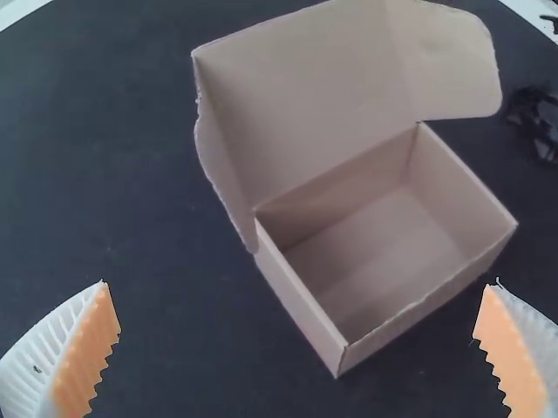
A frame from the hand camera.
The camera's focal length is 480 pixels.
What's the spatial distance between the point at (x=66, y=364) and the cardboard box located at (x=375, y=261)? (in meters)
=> 0.362 m.
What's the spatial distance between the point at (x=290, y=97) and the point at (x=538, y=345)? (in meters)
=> 0.277 m.
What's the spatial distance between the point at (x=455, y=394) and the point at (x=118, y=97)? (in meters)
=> 0.507 m.
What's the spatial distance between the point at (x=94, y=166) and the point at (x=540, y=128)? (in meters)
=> 0.527 m.
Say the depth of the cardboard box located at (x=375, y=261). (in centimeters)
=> 43.1 cm.
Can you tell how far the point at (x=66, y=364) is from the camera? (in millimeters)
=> 89 mm.
